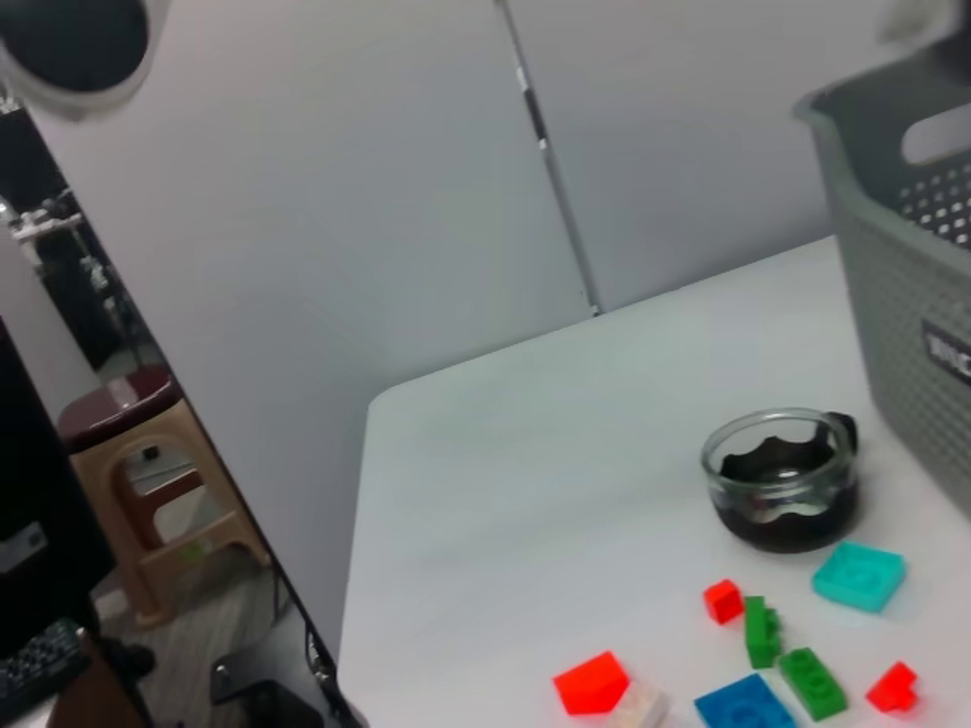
Judged by actual dimensions rather than image size, the smaller of the small red block at <722, 598> and the teal block at <861, 577> is the small red block.
From the small red block at <722, 598>, the spot where the teal block at <861, 577> is lies, in the camera's frame, 6.3 centimeters to the right, 1.3 centimeters up and 1.0 centimeters back.
